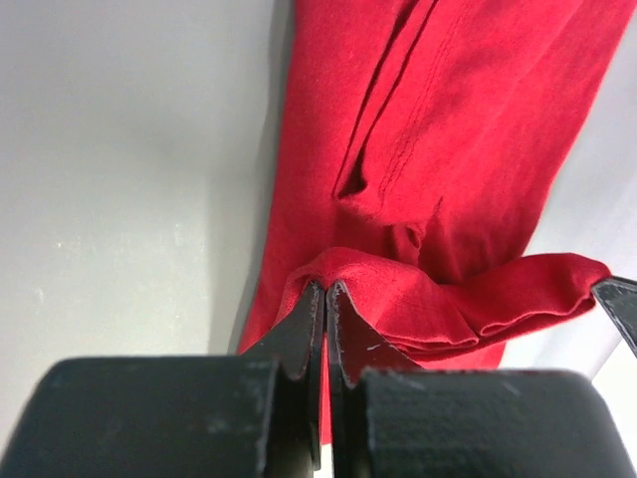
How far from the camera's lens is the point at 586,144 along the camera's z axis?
0.960 ft

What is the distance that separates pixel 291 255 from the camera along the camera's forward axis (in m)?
0.189

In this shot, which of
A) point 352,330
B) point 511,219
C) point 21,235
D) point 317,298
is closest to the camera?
point 352,330

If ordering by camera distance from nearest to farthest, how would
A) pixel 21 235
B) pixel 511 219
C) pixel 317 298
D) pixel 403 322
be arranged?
pixel 317 298 < pixel 21 235 < pixel 403 322 < pixel 511 219

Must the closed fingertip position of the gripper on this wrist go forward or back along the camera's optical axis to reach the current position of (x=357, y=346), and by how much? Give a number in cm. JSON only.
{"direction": "back", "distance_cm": 6.5}

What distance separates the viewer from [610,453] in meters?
0.029

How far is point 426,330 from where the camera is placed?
8.18 inches

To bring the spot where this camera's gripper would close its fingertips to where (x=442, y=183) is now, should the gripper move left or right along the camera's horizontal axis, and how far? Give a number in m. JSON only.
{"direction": "right", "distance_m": 0.065}

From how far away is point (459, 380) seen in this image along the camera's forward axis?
33 mm

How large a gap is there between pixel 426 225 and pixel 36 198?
192mm

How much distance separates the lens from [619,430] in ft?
2.143

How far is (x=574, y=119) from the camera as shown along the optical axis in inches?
10.14

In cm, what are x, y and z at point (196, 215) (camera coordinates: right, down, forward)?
(-5.7, -1.1, 17.4)

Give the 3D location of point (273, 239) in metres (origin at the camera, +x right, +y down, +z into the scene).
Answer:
(-0.024, 0.000, 0.189)

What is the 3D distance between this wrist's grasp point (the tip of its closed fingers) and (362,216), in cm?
5.9

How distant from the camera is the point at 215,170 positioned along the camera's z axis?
0.168 metres

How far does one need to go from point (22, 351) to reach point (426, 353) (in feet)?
0.649

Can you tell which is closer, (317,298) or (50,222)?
(317,298)

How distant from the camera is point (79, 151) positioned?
141mm

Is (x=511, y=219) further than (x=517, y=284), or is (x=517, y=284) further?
(x=511, y=219)

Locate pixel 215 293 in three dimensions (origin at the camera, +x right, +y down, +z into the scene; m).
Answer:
(-0.056, 0.028, 0.200)

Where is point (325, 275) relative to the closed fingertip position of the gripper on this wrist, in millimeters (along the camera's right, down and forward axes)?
(0, -6, -1)

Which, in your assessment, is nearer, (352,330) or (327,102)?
(352,330)

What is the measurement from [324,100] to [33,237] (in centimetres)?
12.6

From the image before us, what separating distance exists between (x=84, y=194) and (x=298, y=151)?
0.284ft

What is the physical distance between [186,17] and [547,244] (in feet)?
1.079

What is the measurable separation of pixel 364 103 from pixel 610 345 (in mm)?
638
